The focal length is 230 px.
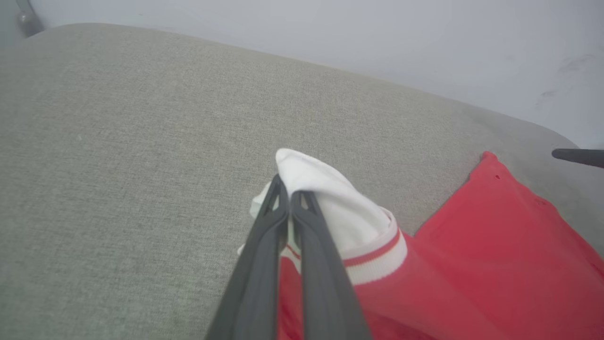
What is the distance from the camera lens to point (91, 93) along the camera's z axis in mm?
236

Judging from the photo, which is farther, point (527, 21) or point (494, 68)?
point (494, 68)

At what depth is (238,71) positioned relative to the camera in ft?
1.061

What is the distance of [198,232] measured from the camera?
173 mm

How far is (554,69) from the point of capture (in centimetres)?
57.5

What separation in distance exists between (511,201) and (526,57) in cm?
54.5

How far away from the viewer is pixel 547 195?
0.302 metres

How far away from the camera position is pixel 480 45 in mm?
547

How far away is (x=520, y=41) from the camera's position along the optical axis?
21.03 inches

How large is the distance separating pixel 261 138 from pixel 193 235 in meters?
0.115

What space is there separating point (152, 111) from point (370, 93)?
302mm

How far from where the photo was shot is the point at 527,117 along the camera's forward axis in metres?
0.691

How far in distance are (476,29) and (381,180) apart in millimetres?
541

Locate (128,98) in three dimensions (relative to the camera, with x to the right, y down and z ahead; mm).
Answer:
(-184, -68, 241)

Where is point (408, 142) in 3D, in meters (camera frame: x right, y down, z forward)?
(0.139, -0.026, 0.298)

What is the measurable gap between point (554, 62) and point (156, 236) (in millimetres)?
920

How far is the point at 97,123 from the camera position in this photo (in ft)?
0.698

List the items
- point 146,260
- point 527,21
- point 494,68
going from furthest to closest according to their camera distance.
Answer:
point 494,68 > point 527,21 > point 146,260

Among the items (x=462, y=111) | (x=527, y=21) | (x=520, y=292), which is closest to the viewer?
(x=520, y=292)

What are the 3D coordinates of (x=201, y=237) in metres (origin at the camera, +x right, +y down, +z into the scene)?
(-0.075, 0.056, 0.172)

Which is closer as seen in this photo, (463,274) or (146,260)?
(146,260)

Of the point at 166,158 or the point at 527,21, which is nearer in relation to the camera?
the point at 166,158

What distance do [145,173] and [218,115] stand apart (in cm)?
9.4
